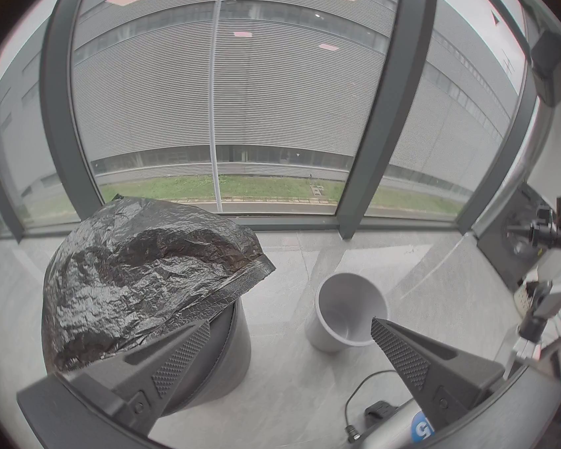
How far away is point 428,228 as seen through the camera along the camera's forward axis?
3.782 ft

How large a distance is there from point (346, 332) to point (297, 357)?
21.0 cm

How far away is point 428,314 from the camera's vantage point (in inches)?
23.99

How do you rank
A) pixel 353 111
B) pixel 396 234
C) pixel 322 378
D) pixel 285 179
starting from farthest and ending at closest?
pixel 396 234 → pixel 285 179 → pixel 353 111 → pixel 322 378

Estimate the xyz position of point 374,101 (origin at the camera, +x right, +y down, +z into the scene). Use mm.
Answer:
(406, -553, 603)

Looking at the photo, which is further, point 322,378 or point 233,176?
point 233,176

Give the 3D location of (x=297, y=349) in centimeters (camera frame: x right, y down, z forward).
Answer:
(5.7, 43.4, 50.7)

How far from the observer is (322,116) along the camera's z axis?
65.0 centimetres

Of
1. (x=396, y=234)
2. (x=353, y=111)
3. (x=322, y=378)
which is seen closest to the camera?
(x=322, y=378)

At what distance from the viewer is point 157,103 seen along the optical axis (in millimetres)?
514

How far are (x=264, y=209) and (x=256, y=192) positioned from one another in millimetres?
124

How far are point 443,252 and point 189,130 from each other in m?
1.77

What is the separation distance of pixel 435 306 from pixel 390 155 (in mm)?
813

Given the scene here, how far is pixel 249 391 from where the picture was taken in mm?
387

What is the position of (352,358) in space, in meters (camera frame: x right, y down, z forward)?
(0.257, 0.484, 0.483)

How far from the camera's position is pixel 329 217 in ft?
3.34

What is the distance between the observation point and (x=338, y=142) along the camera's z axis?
73.4 centimetres

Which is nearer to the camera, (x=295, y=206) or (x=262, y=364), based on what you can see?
(x=262, y=364)

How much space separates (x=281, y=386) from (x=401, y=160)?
118.7 centimetres

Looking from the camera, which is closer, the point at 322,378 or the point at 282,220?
the point at 322,378

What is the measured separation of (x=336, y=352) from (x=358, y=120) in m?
0.96

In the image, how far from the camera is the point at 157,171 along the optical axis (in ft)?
2.30

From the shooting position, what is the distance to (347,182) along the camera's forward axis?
0.89 m
